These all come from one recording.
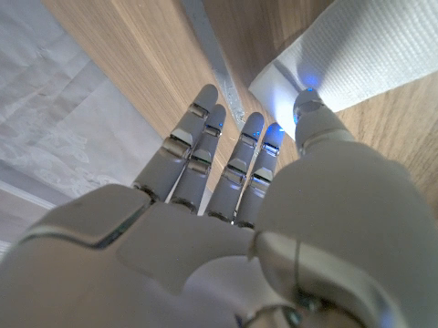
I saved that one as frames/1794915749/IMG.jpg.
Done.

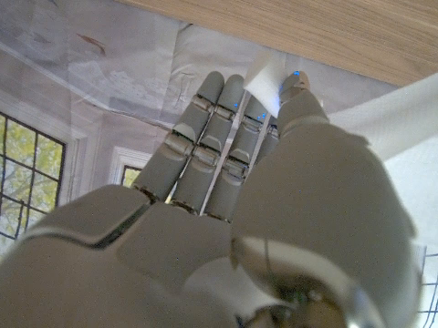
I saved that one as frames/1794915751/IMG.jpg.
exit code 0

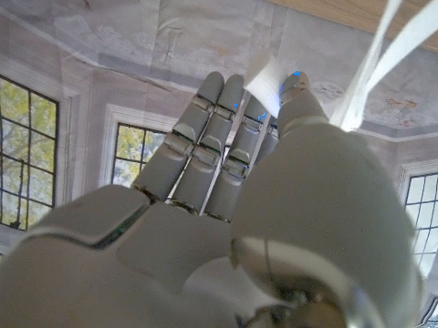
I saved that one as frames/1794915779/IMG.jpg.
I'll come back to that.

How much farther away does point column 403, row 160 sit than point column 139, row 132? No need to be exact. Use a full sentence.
The distance from the camera to point column 403, row 160 exceeds that to point column 139, row 132 by 8 cm.

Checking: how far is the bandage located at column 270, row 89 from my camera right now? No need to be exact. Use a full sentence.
The range from the camera to the bandage located at column 270, row 89 is 13 cm.

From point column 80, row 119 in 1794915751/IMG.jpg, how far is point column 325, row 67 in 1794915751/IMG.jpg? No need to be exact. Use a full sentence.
A string stretched from point column 80, row 119 in 1794915751/IMG.jpg to point column 325, row 67 in 1794915751/IMG.jpg would measure 53 cm.

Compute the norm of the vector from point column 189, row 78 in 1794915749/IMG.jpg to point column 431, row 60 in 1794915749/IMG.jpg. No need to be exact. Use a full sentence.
As the crow flies, point column 189, row 78 in 1794915749/IMG.jpg to point column 431, row 60 in 1794915749/IMG.jpg is 18 cm.

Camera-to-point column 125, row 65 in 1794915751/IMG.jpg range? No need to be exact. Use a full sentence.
The image puts point column 125, row 65 in 1794915751/IMG.jpg at a depth of 41 cm.

